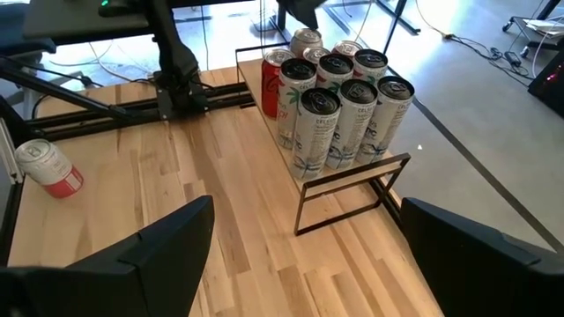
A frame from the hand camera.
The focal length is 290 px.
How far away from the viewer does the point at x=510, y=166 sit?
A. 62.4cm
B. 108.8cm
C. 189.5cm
C
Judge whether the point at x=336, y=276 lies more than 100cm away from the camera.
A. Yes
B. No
B
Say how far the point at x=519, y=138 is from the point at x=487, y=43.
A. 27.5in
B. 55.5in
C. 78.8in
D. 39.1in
B
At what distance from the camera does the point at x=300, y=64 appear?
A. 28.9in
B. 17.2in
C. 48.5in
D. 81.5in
B
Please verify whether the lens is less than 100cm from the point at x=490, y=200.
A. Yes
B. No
B
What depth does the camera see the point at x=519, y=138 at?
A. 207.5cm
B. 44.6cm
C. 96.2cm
A
